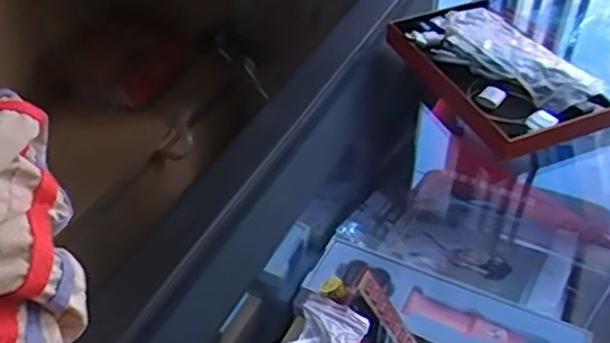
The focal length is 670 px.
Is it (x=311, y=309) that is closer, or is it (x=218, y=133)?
(x=311, y=309)

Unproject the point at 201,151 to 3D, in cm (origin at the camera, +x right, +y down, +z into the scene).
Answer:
(-19.0, -3.7, 123.0)

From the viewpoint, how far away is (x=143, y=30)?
1.163 metres

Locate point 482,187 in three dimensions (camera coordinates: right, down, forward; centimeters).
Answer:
(20.3, 1.8, 76.9)

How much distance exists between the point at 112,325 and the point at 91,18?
0.704 m

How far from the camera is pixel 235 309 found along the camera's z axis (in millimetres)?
638

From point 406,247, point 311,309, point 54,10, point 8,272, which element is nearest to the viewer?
point 8,272

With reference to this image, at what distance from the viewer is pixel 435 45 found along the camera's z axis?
1.923 feet

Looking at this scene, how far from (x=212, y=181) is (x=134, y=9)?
0.667 m

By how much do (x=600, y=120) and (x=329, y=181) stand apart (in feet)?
1.142

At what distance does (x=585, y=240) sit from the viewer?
73.5 cm

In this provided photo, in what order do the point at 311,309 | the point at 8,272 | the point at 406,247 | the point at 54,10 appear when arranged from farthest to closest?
the point at 54,10 > the point at 406,247 > the point at 311,309 > the point at 8,272

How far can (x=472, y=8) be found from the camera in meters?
0.613

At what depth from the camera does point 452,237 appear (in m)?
0.766

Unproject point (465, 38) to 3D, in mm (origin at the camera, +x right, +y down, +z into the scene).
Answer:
(140, -116, 590)

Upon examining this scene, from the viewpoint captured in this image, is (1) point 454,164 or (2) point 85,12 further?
(2) point 85,12

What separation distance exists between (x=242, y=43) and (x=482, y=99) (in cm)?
68.5

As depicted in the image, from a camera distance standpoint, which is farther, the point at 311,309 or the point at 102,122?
the point at 102,122

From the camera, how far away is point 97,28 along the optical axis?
1172 mm

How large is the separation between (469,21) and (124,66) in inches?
29.84

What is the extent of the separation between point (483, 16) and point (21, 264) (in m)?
0.470

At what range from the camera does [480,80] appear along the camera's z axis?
1.830ft

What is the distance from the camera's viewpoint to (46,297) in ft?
0.949
